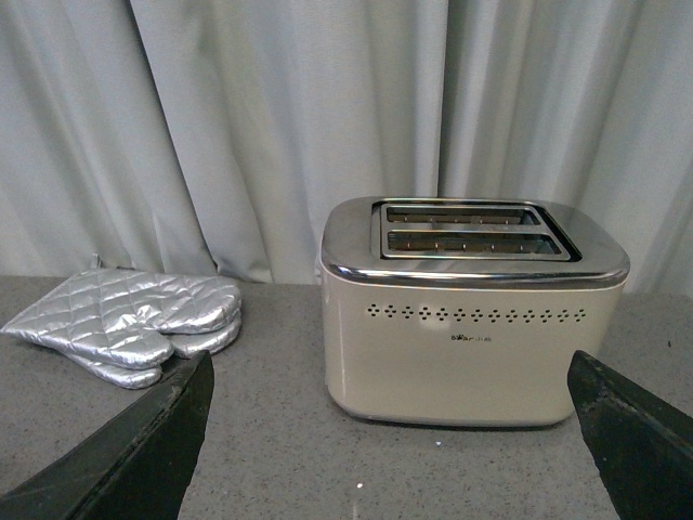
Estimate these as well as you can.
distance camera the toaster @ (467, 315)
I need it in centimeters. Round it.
roughly 33 centimeters
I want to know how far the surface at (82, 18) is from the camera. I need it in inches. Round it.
roughly 18 inches
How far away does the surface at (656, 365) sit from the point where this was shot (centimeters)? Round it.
roughly 49 centimeters
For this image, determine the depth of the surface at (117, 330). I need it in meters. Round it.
roughly 0.49 meters
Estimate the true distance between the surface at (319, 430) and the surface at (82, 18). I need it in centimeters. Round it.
roughly 50 centimeters
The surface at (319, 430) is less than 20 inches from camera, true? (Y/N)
Y
